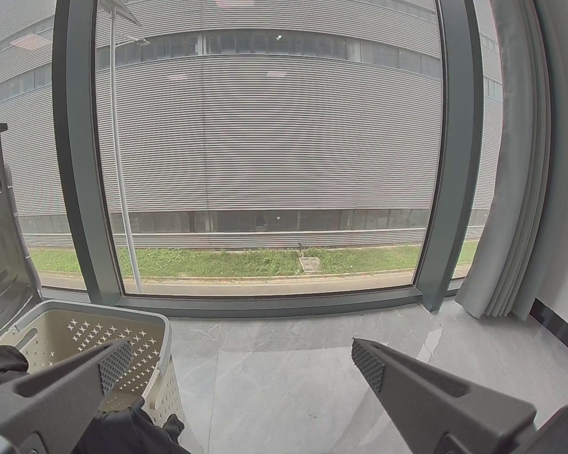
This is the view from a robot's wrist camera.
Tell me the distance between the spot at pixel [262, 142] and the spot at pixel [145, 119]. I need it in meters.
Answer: That's roughly 0.426 m.
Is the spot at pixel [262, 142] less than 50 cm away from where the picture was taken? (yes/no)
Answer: no
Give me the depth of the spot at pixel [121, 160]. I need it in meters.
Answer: Roughly 0.714 m from the viewpoint.
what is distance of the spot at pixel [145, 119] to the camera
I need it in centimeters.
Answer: Approximately 68.5 cm.
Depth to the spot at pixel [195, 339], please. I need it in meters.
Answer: 0.799 m or so.
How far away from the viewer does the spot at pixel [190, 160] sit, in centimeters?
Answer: I'd estimate 77.1 cm.
